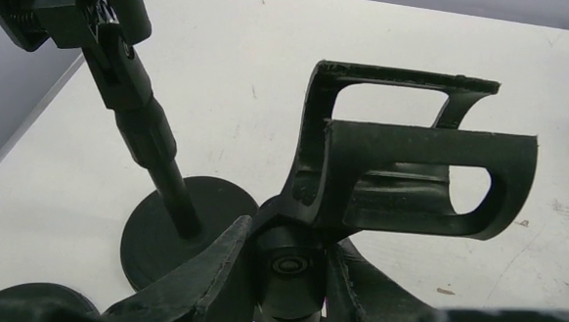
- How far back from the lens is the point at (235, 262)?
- Depth: 10.0 centimeters.
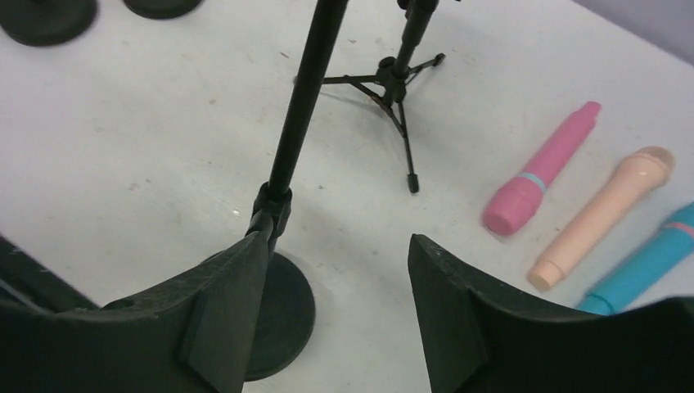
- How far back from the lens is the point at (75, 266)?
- Depth: 34.3 centimeters.
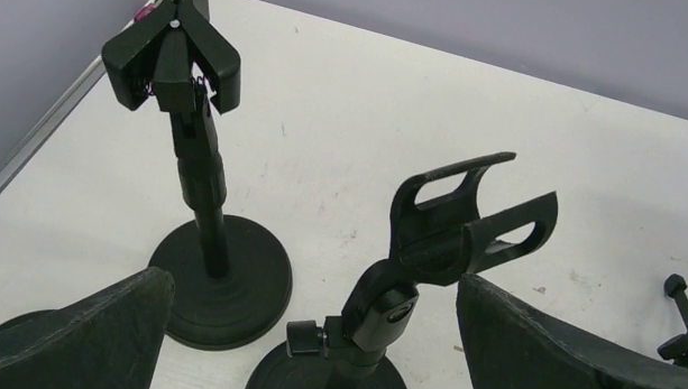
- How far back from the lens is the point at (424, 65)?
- Depth: 56.3 centimeters.
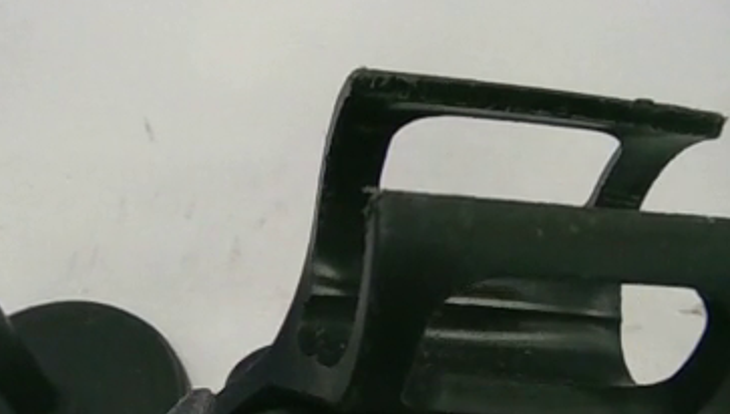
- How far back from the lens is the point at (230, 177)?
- Depth: 42.0 centimeters.
